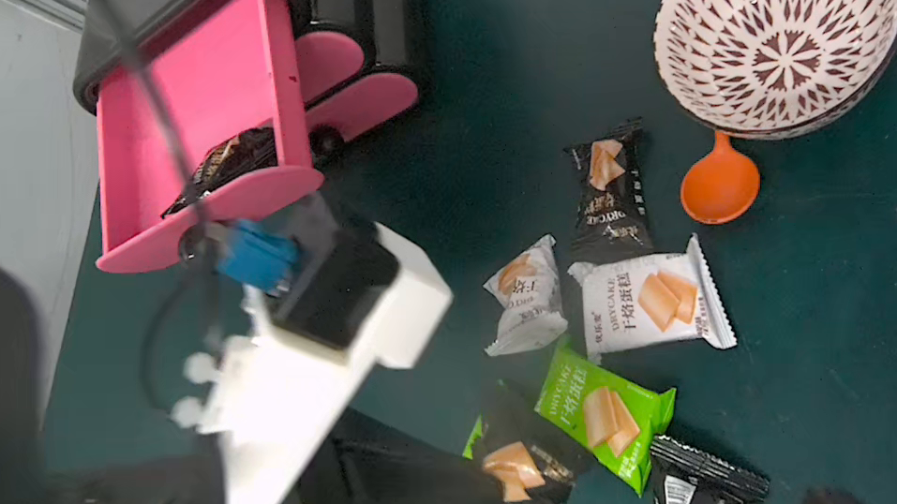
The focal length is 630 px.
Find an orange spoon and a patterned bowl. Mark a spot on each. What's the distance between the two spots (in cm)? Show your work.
Orange spoon: at (719, 188), depth ≈ 35.0 cm
Patterned bowl: at (781, 9), depth ≈ 34.6 cm
Offset across the image ≈ 9.7 cm
Depth offset = 35.0 − 34.6 = 0.4 cm
Straight-line distance = √(offset across the image² + depth offset²) = √(9.7² + 0.4²) = 9.7 cm
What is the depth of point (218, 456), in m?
0.192
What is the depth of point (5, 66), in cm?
73.7
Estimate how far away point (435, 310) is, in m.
0.205
